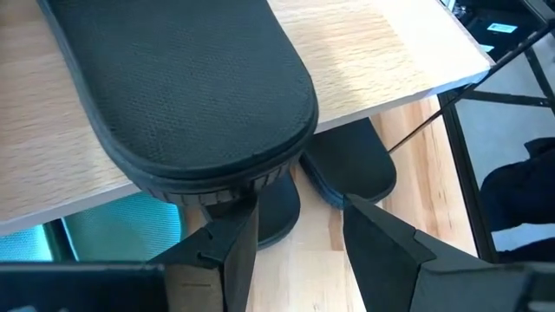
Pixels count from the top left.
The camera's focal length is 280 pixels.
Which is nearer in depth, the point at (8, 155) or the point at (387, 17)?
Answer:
the point at (8, 155)
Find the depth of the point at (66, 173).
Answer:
4.3 inches
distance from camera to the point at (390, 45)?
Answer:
6.8 inches
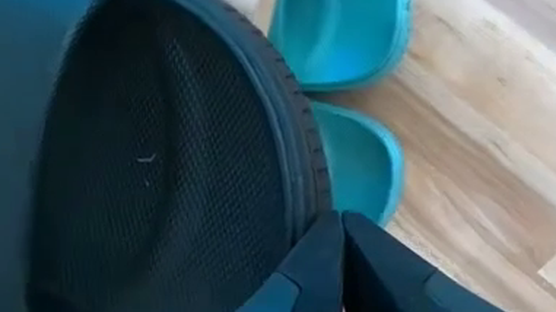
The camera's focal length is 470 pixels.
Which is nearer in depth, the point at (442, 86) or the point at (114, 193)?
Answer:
the point at (114, 193)
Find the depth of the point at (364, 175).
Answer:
10.1 inches
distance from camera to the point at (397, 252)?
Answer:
3.2 inches
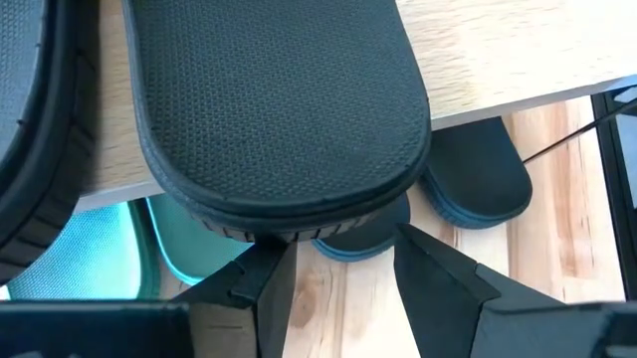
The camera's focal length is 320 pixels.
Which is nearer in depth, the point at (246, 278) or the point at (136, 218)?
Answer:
the point at (246, 278)
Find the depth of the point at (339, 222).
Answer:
3.1 inches
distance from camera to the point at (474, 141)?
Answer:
10.0 inches
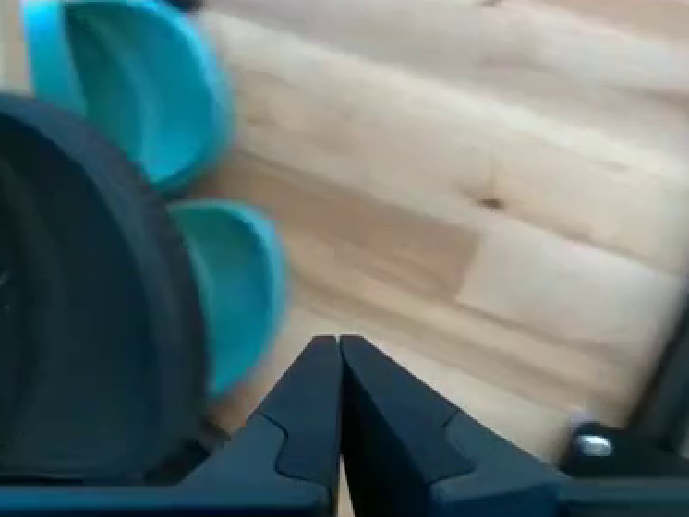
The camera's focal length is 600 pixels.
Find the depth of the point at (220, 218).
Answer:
11.0 inches
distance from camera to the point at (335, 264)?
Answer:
11.7 inches
